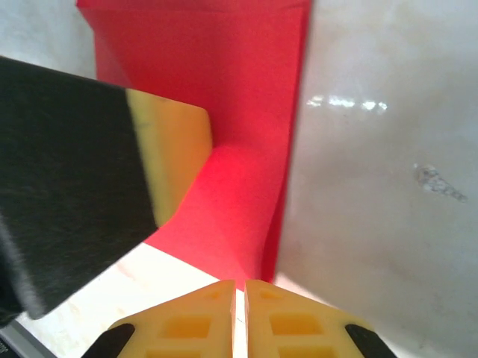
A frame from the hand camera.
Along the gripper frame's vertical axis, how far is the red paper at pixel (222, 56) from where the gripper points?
6.8 cm up.

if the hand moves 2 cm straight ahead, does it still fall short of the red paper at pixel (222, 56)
Yes.

